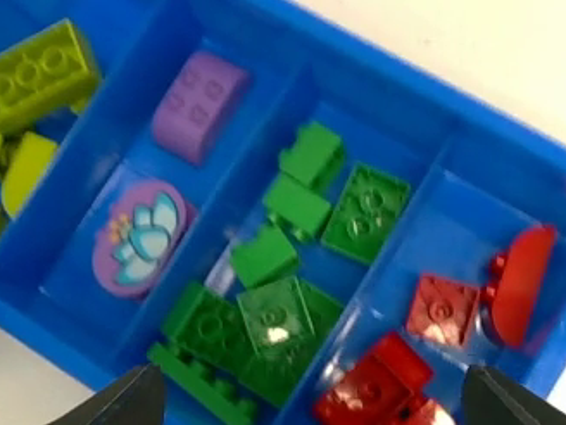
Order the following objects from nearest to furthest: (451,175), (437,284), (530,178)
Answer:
(530,178), (437,284), (451,175)

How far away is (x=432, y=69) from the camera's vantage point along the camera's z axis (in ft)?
1.297

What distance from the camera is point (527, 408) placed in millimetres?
108

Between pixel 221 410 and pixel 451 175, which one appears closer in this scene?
pixel 221 410

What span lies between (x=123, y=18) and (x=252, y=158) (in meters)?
0.144

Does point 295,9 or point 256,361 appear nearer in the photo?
point 295,9

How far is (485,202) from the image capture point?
0.366 m

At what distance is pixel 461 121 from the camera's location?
0.304 meters

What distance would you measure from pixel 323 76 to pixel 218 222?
0.092 meters

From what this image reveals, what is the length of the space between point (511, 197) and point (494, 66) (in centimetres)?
8.6

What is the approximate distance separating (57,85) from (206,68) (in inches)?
3.13

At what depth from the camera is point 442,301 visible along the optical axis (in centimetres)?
33.8

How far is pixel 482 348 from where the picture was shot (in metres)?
0.347

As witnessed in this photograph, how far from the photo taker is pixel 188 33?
1.312 feet

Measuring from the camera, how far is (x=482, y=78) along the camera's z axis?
1.279ft

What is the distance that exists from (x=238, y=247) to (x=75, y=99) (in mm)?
121

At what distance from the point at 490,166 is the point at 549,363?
0.104 m

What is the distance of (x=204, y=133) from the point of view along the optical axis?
0.379 metres

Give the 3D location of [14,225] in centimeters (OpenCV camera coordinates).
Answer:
(-13.3, 0.7, 34.6)

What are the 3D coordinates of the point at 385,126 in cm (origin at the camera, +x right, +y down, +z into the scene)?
(5.6, -4.6, 37.0)

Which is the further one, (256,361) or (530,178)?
(256,361)

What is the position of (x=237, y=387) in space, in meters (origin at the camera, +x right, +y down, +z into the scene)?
(-0.024, 0.092, 0.352)

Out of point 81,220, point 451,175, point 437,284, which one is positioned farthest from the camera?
point 81,220
